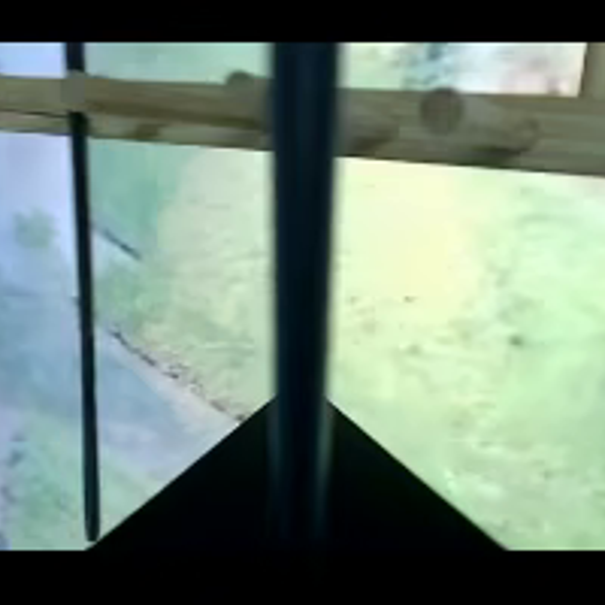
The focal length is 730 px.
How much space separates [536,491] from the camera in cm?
21.7

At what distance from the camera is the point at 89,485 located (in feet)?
0.96

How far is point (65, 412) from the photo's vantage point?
29.4 centimetres

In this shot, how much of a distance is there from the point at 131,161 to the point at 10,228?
67 millimetres

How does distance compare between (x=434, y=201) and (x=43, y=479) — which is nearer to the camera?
(x=434, y=201)

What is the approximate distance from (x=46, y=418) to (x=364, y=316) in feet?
0.49

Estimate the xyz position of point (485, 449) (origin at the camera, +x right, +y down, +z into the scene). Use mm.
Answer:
(55, 45, 222)

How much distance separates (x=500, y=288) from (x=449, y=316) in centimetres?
1.7

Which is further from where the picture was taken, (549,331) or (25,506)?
(25,506)

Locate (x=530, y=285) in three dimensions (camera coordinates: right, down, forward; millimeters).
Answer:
(65, -5, 210)

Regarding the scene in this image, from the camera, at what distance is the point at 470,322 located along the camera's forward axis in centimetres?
21.9

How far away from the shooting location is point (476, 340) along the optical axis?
21.9cm

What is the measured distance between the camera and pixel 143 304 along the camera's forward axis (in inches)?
10.60

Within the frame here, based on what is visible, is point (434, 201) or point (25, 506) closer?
point (434, 201)

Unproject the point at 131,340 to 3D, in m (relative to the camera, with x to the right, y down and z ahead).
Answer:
(-0.065, 0.014, 0.274)

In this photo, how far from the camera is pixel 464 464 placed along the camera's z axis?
0.23 metres

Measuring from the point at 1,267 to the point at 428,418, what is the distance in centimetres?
18.5

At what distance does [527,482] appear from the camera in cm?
21.8

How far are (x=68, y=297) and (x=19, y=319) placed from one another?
28mm

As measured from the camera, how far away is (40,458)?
302mm

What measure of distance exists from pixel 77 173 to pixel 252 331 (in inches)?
3.66
